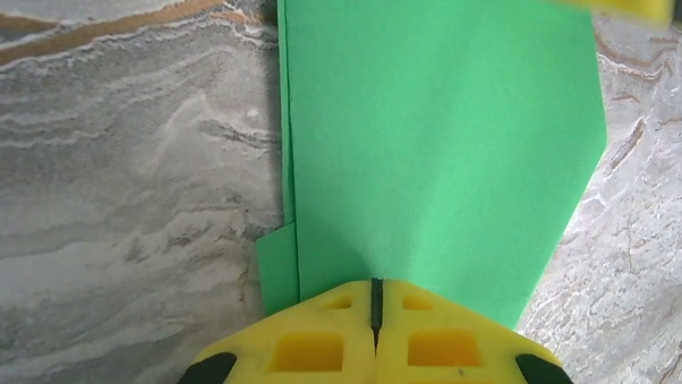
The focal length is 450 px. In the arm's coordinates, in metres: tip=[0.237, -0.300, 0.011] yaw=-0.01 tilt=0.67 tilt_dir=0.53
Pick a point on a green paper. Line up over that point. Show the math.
Green paper: pixel (446, 117)
Spot straight below the gripper: (367, 303)
Error right in the picture ~ 0.019 m
Error up in the picture ~ 0.039 m
Picture right, in the arm's axes = (cos(yaw), sin(yaw)) = (cos(-0.01), sin(-0.01)) = (1.000, -0.010)
Picture up, in the arm's axes = (-sin(yaw), cos(yaw)) = (0.010, 1.000)
Move = error right * picture right + error up * picture up = 0.019 * (1.000, -0.010) + 0.039 * (0.010, 1.000) = (0.019, 0.039) m
New position = tip + move = (0.237, -0.300) + (0.019, 0.039) = (0.256, -0.261) m
Length of the move = sqrt(0.019**2 + 0.039**2) = 0.043 m
Lined up before the move (within 0.02 m)? 0.043 >= 0.02, so no
